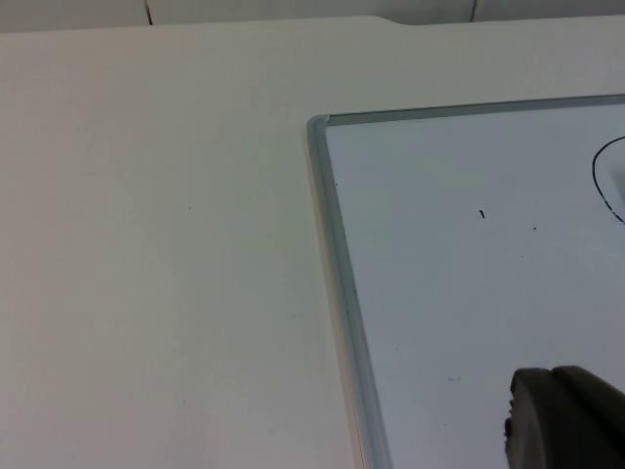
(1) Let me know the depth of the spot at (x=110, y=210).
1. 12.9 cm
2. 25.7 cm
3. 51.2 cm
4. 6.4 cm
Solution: 3. 51.2 cm
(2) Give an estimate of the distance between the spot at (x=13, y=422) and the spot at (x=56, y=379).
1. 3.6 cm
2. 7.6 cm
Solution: 1. 3.6 cm
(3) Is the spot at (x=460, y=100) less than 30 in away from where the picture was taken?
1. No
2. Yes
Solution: 2. Yes
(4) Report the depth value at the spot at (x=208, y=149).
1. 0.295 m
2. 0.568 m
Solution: 2. 0.568 m
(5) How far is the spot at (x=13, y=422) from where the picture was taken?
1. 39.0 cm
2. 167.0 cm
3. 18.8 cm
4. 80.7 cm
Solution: 1. 39.0 cm
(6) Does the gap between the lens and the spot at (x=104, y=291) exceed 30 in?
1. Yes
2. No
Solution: 2. No
